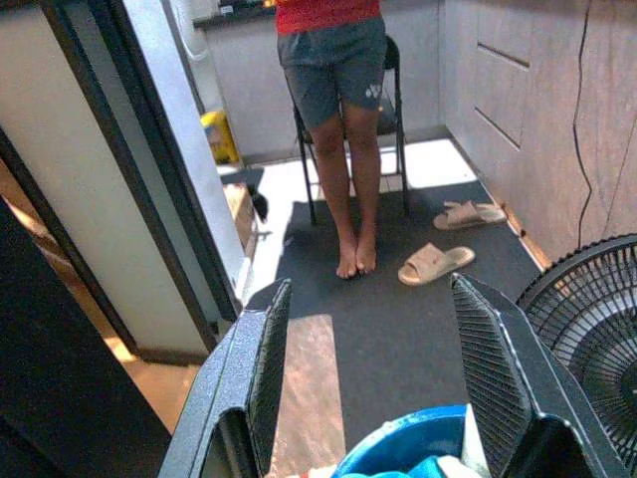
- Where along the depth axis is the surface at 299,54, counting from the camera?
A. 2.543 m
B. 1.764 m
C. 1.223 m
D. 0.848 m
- C
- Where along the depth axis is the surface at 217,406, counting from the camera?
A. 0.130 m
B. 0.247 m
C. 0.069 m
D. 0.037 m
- C
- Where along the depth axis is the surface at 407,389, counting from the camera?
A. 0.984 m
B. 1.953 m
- A
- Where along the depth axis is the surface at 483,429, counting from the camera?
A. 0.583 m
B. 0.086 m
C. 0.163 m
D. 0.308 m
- B
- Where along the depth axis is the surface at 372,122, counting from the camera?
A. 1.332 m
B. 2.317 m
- A
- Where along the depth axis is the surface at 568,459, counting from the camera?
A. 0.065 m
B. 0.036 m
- A
